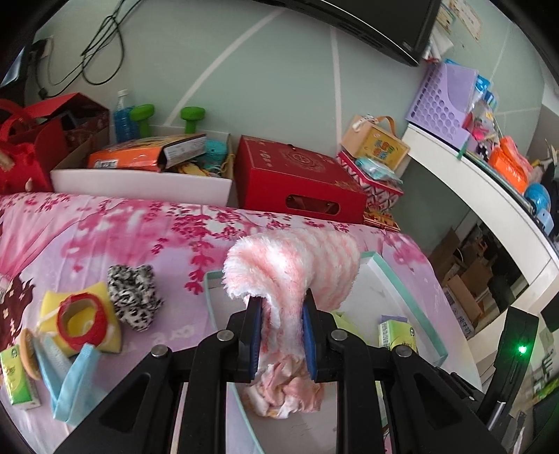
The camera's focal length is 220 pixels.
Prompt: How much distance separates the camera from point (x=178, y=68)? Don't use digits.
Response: forty centimetres

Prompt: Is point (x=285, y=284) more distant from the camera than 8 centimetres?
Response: yes

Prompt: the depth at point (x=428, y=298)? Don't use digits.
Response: thirty-five centimetres

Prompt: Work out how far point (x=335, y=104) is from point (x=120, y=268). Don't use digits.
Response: seventy-one centimetres

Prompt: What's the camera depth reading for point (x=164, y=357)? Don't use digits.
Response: six centimetres

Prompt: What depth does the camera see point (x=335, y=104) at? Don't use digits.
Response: fifty-eight centimetres

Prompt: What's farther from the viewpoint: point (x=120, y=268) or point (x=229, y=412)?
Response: point (x=120, y=268)

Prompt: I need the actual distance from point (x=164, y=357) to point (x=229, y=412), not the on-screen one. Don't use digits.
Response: fourteen centimetres

